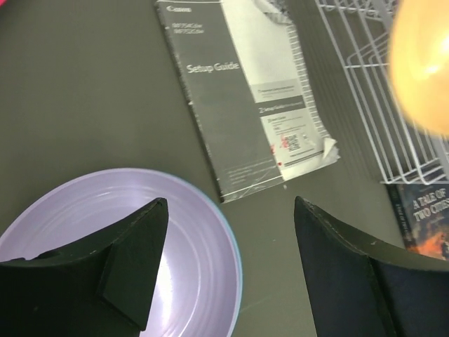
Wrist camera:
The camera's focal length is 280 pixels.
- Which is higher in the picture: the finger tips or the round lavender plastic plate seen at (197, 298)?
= the finger tips
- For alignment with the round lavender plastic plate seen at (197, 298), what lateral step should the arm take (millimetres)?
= 30 left
